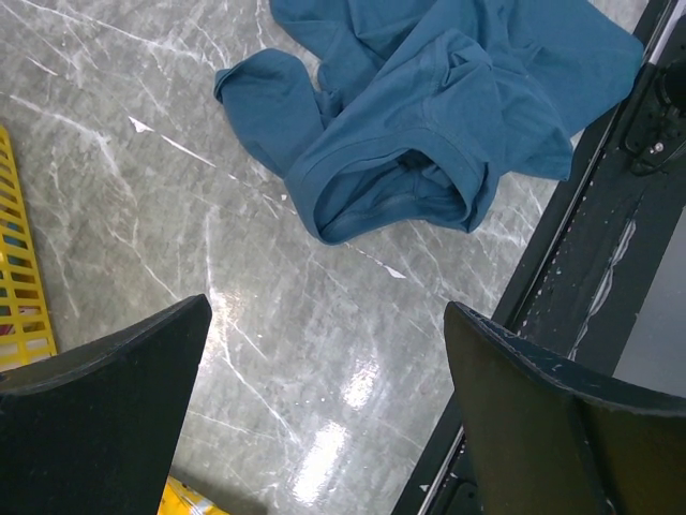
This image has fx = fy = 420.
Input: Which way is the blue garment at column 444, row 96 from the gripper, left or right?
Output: Right.
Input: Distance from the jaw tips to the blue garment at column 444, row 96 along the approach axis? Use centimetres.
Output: 23.8 centimeters.
